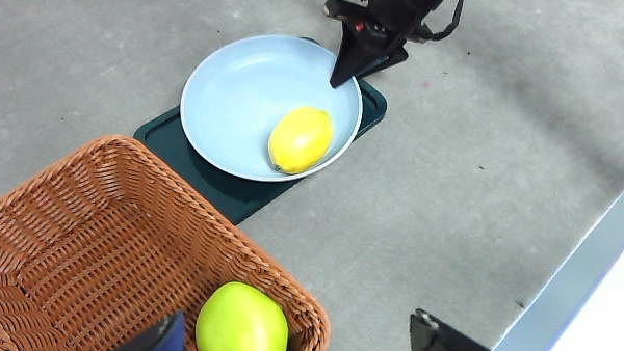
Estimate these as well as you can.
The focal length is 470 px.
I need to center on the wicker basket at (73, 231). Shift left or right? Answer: left
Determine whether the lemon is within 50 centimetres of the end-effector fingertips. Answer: yes
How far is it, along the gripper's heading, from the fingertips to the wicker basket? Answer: 31.7 centimetres
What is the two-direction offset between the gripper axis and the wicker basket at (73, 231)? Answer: left by 21.9 centimetres / down by 9.0 centimetres
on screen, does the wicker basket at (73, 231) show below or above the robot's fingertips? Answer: above
